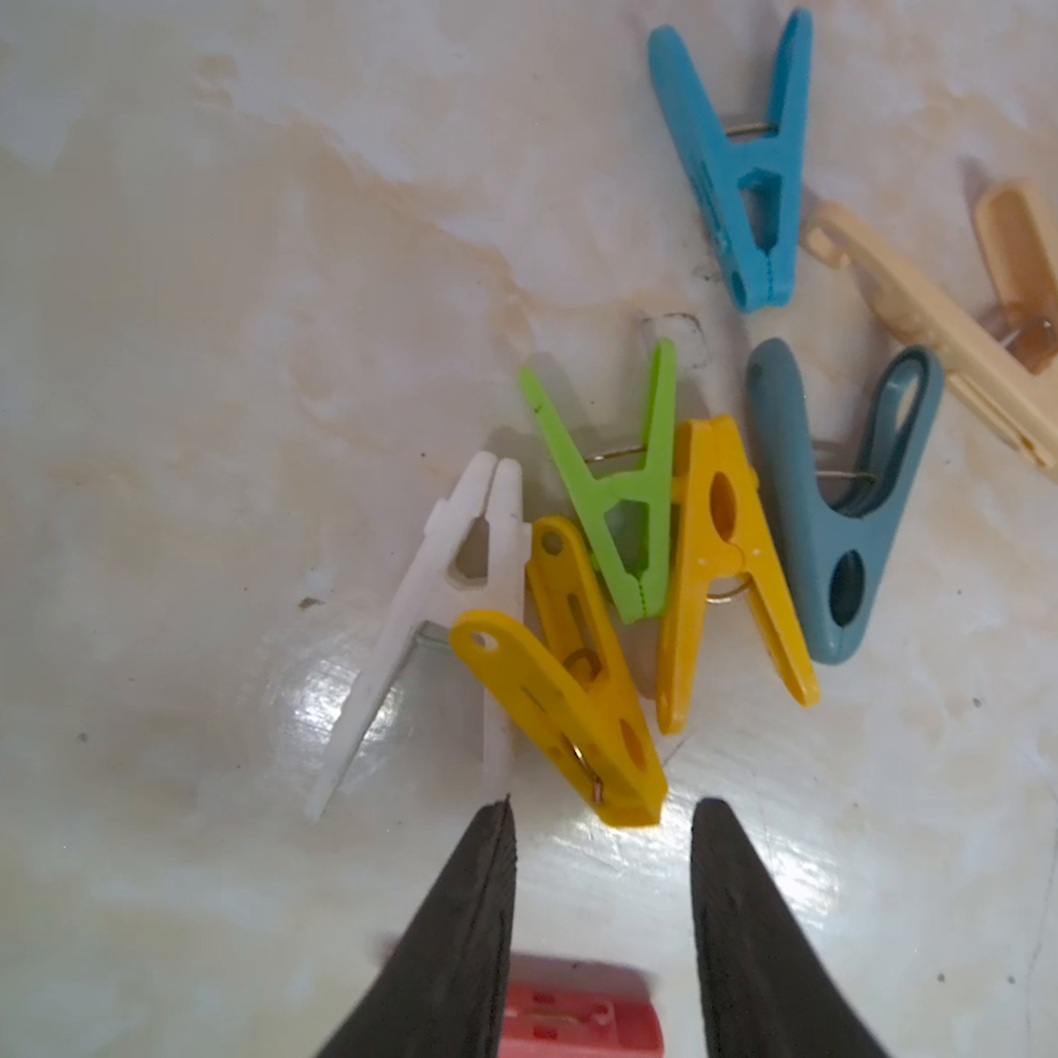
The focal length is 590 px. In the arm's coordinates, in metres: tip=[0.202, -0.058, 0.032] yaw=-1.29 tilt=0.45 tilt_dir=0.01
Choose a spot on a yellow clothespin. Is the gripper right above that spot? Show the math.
Yellow clothespin: pixel (567, 696)
Spot straight below the gripper: (583, 809)
Error right in the image ≈ -0.004 m
Error up in the image ≈ 0.023 m
Image right, in the arm's axes = (cos(yaw), sin(yaw)) = (cos(-1.29), sin(-1.29)) = (0.277, -0.961)
Image up, in the arm's axes = (-sin(yaw), cos(yaw)) = (0.961, 0.277)
Move = error right × image right + error up × image up = -0.004 × (0.277, -0.961) + 0.023 × (0.961, 0.277) = (0.021, 0.010) m
New position = tip + move = (0.202, -0.058) + (0.021, 0.010) = (0.223, -0.048) m
Length of the move = √(0.021² + 0.010²) = 0.023 m
Lined up (within 0.02 m)? 0.023 ≥ 0.02, so no
